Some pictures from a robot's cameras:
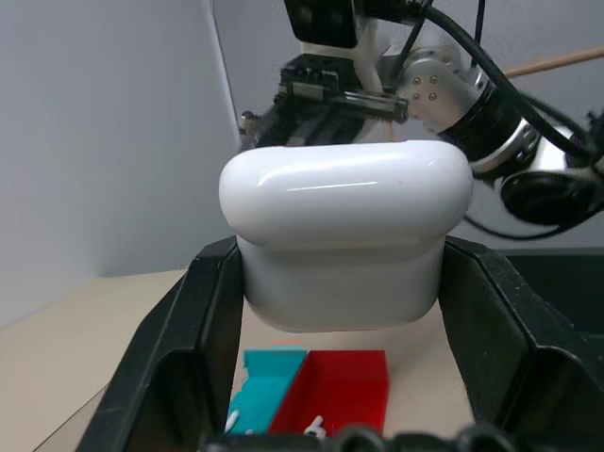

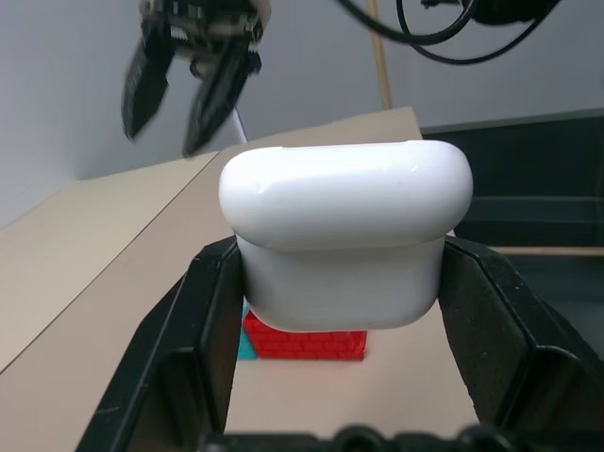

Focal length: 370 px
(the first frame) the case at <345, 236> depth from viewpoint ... 2.9in
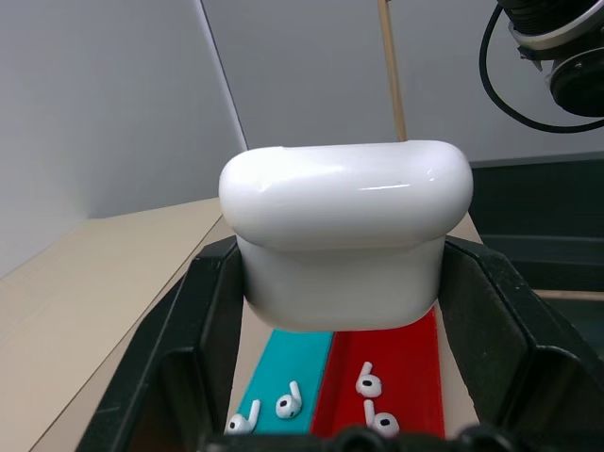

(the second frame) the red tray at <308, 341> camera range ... 8.9in
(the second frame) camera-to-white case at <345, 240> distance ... 2.9in
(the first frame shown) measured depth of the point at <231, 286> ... 3.2in
